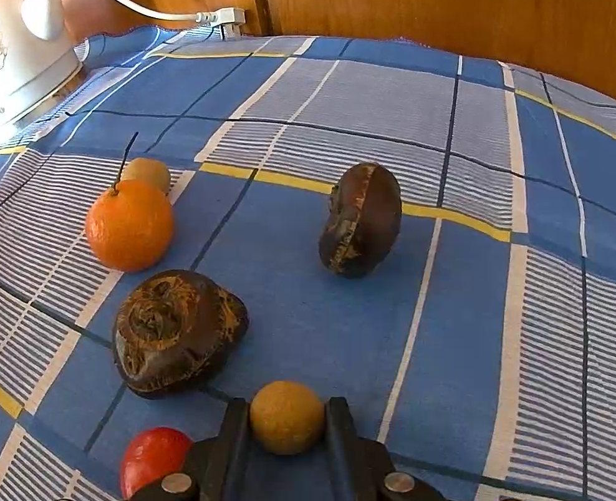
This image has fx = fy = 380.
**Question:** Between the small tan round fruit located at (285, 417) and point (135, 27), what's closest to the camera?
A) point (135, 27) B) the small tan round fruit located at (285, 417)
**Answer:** B

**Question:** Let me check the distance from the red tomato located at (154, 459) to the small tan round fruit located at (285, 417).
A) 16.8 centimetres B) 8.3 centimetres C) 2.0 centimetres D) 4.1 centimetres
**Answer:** D

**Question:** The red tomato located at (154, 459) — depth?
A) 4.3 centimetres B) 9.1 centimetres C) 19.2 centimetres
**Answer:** B

